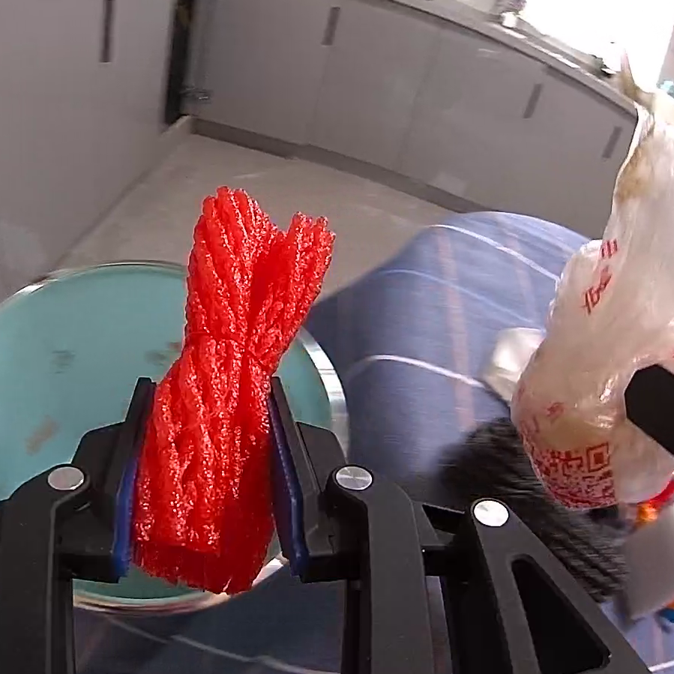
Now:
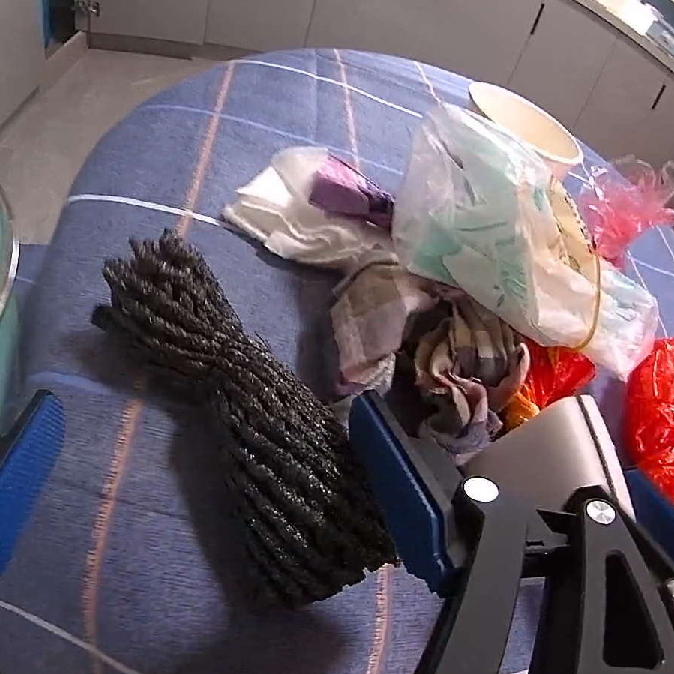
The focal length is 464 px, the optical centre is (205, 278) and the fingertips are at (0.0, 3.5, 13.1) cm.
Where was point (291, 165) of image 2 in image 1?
[518, 341]
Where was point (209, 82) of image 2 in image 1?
[433, 250]
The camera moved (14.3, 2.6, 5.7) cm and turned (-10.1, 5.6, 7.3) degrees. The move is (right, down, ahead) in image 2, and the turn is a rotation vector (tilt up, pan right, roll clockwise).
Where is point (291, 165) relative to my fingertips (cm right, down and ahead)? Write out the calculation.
In image 1: (518, 341)
Lens distortion: too large to triangulate
Estimated depth ≈ 22.4 cm
Right of the camera ≈ 4.3 cm
Down from the camera ≈ -5.7 cm
From the fingertips = (right, down, depth) - fingertips = (4.3, -5.7, 22.4) - (0.0, 3.5, 13.1) = (4.3, -9.2, 9.3) cm
Would the fingertips close on that exact spot? no
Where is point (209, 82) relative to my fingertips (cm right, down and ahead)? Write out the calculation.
In image 1: (433, 250)
Lens distortion: too large to triangulate
Estimated depth ≈ 29.7 cm
Right of the camera ≈ 0.2 cm
Down from the camera ≈ -13.4 cm
From the fingertips = (right, down, depth) - fingertips = (0.2, -13.4, 29.7) - (0.0, 3.5, 13.1) = (0.2, -16.9, 16.6) cm
Would the fingertips close on that exact spot? no
